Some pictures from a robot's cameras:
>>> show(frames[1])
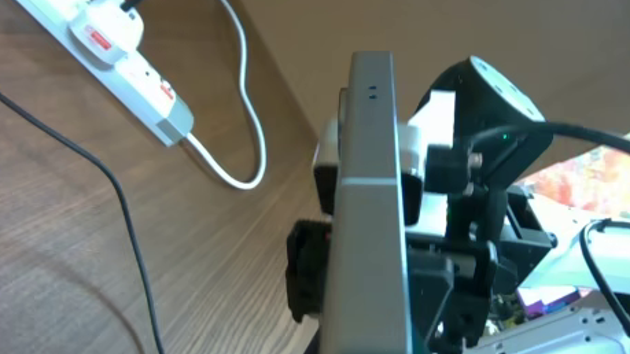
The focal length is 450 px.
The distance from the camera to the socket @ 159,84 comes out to 19.6 in.
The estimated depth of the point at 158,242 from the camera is 16.8 in.
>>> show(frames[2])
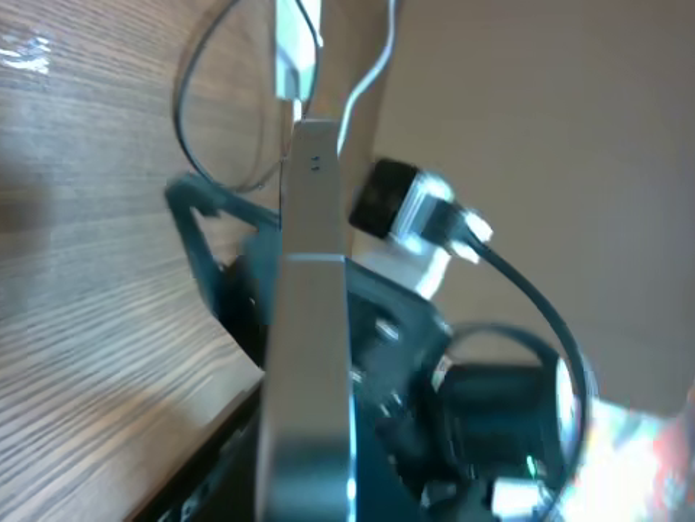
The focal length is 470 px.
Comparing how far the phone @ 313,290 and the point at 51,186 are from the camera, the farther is the point at 51,186.
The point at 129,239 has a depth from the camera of 11.4 in.
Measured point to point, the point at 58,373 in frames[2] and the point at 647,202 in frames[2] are 34.7 in apart.
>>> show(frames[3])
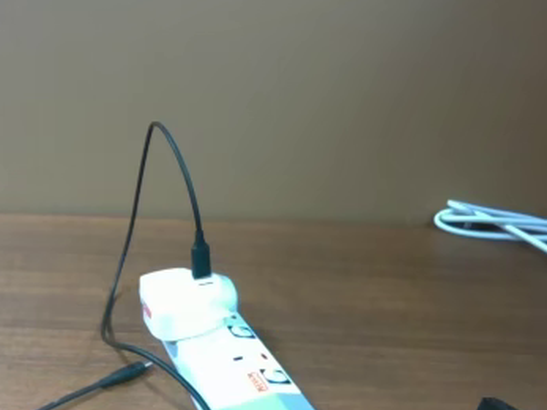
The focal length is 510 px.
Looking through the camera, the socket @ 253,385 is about 13.0 in away.
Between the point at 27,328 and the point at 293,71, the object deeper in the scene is the point at 293,71.
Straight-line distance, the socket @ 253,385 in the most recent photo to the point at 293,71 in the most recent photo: 14.7 in.
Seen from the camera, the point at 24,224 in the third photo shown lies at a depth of 22.6 in.
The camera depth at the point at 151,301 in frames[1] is 15.3 in.
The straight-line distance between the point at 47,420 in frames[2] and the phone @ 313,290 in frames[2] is 10.0 in.
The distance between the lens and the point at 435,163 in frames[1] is 6.4 in.
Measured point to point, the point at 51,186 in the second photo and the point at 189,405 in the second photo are 10.7 in apart.
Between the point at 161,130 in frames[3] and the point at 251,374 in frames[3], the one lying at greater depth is the point at 161,130 in frames[3].
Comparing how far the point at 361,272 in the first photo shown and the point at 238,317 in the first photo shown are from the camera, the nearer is the point at 361,272 in the first photo shown.
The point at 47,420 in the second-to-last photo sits 10.0 in from the camera.
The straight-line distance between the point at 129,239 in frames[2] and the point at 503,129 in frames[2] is 28.5 in.
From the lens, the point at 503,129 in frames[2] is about 33.3 in away.
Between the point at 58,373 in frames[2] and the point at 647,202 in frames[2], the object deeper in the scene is the point at 647,202 in frames[2].
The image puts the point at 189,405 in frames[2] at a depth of 16.9 in.
